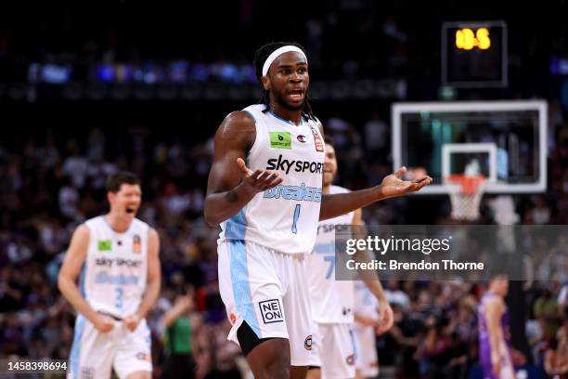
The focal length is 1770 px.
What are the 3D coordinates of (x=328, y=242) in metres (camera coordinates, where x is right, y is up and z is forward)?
(0.41, -0.49, 16.35)

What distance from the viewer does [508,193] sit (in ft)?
82.7

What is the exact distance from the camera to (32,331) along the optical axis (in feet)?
97.5

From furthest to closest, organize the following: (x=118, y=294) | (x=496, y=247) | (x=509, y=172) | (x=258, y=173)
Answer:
(x=509, y=172)
(x=118, y=294)
(x=496, y=247)
(x=258, y=173)

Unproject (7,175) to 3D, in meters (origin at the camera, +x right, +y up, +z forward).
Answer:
(-6.21, 0.32, 39.81)

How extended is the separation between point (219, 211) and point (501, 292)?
10.9m

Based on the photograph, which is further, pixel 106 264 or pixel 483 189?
pixel 483 189

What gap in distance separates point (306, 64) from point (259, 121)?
497mm

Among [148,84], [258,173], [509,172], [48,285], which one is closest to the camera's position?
[258,173]

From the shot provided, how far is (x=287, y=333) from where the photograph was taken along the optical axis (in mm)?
10323

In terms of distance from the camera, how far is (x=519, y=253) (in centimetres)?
1451

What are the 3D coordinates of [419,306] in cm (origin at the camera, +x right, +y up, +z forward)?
(206, -177, 2686)

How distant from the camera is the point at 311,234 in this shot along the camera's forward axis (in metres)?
11.0

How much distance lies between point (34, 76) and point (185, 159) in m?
3.97

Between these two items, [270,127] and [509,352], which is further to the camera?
[509,352]

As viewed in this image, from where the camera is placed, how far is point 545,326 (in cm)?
2300

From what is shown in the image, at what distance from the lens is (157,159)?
41.2 metres

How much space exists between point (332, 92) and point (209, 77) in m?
3.10

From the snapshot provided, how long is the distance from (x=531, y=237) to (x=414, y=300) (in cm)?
1366

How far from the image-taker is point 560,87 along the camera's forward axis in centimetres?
3503

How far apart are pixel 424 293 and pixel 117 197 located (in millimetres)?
11576

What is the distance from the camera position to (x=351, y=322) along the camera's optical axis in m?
16.3
